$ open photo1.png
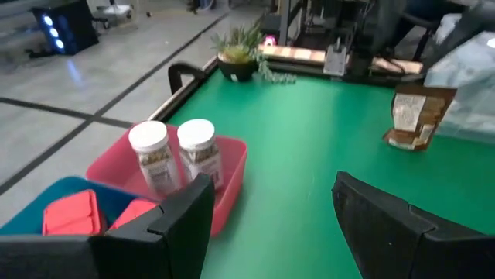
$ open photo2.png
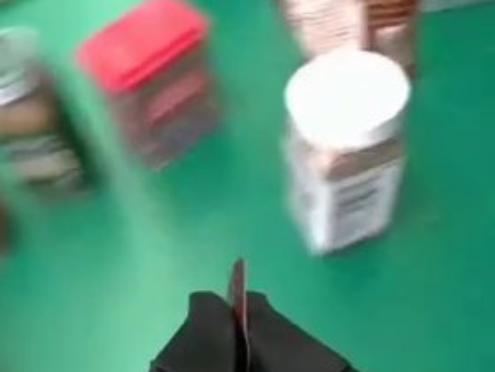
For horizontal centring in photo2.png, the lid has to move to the right.
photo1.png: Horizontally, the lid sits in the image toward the left.
